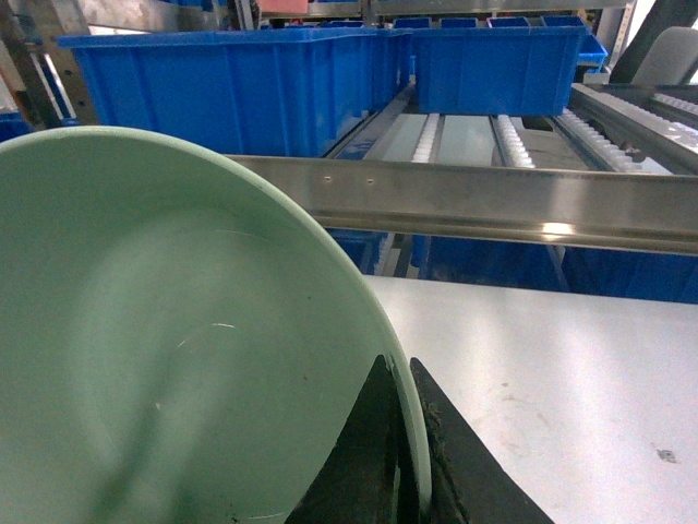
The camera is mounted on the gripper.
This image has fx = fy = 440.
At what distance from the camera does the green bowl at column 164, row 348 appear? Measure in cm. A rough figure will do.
approximately 13 cm
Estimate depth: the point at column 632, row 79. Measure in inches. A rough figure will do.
approximately 68 in
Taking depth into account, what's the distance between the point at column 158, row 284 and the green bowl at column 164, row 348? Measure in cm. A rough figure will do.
approximately 2 cm
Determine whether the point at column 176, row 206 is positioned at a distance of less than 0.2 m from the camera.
yes
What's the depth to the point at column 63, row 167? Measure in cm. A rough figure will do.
approximately 8 cm
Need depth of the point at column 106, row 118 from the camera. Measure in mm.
approximately 612 mm
